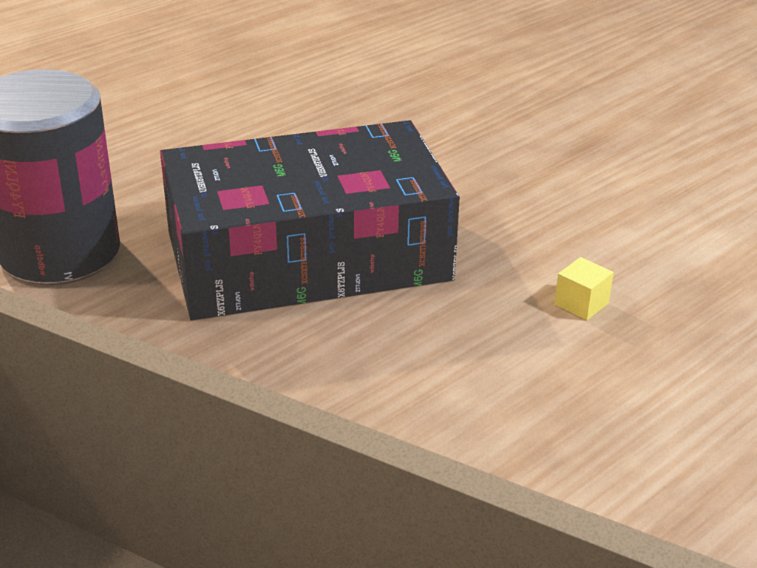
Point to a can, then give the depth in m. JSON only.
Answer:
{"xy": [54, 179], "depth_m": 0.673}

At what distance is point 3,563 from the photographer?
1.761ft

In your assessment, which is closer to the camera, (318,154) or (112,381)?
(112,381)

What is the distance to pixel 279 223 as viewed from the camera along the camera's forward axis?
667mm

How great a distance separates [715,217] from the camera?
31.02 inches

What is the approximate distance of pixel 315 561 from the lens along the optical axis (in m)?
0.477

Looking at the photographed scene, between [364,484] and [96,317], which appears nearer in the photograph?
[364,484]

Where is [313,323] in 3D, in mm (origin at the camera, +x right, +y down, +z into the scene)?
(-37, 23, 689)

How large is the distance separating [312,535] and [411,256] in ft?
0.876

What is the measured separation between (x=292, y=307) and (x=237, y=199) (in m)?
0.071

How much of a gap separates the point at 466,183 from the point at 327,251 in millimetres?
168

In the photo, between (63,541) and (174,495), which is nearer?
(174,495)

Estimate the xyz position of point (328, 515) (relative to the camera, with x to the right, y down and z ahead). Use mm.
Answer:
(-19, 89, 457)

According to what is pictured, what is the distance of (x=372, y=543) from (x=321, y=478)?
3.2cm

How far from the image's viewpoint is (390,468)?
1.396ft

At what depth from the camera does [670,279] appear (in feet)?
2.392

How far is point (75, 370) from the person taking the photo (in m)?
0.490

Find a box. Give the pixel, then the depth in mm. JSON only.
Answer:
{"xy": [308, 217], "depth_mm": 670}

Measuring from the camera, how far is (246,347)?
670 millimetres
